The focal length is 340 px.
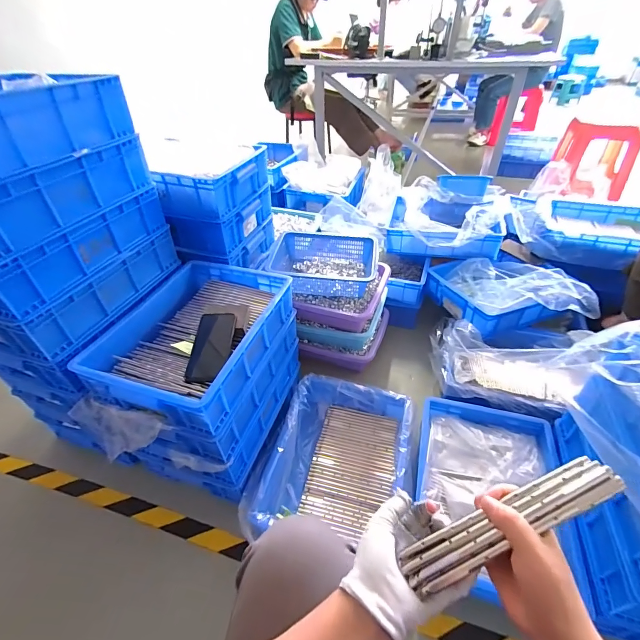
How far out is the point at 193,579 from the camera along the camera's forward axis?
1.090m

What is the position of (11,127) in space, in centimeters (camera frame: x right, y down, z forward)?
(-46.8, -29.2, 51.9)

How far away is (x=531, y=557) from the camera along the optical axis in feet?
0.922

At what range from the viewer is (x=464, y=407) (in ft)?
3.009

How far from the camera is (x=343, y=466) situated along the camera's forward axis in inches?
34.86

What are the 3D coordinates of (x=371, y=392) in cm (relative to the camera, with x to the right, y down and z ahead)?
(14.5, 20.2, 95.8)

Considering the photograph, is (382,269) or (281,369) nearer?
(281,369)

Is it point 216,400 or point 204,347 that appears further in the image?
point 204,347

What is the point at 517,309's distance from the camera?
3.486 ft

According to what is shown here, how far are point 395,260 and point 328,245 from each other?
0.919 feet

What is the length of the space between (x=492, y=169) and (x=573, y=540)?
1693mm

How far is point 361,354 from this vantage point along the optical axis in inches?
43.57

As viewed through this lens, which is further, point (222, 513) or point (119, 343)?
point (222, 513)

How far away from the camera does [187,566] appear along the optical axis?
1.093 m

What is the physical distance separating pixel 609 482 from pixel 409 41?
76.42 inches

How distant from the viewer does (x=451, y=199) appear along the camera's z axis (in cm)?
132.7

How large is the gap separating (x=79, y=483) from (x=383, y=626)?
0.941m

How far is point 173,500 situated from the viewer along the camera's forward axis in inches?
47.57

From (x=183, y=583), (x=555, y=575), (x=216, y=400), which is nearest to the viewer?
(x=555, y=575)

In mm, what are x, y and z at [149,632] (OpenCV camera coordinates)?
(-509, 932, 1022)

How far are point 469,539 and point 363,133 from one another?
2451 millimetres

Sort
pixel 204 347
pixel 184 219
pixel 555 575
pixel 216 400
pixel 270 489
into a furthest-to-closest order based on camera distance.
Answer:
1. pixel 184 219
2. pixel 270 489
3. pixel 204 347
4. pixel 216 400
5. pixel 555 575

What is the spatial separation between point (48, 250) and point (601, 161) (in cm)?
264.2
